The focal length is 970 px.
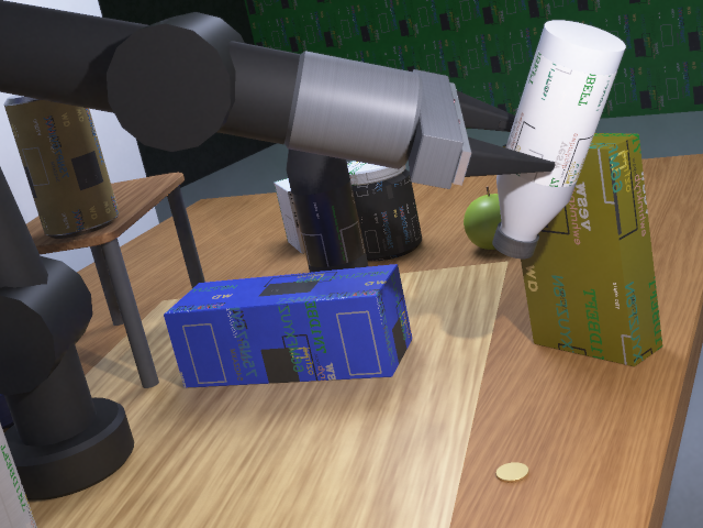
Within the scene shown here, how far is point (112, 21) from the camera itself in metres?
0.616

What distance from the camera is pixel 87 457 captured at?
0.705 meters

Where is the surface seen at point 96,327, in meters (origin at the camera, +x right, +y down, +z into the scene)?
(-0.278, 0.069, 1.057)

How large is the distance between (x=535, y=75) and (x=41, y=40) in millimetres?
309

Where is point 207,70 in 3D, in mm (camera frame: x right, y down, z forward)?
(-86, -115, 578)

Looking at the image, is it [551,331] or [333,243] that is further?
[333,243]

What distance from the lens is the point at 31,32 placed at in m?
0.607

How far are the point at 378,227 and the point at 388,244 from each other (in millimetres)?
23

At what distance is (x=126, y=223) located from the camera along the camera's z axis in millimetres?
844

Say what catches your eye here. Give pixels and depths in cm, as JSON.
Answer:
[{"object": "jar", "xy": [385, 210], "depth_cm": 104.9}, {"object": "coin", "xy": [512, 472], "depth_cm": 61.6}, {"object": "can", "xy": [63, 166], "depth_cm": 80.3}, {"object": "box", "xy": [598, 262], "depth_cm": 71.0}]

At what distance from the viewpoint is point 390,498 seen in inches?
24.34

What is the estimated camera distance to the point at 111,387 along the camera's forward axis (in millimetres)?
886

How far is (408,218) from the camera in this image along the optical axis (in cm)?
106.4

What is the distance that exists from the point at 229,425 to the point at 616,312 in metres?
0.308

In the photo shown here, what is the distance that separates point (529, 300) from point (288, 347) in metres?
0.200

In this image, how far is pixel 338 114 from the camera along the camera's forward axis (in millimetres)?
603

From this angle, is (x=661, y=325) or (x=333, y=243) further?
(x=333, y=243)
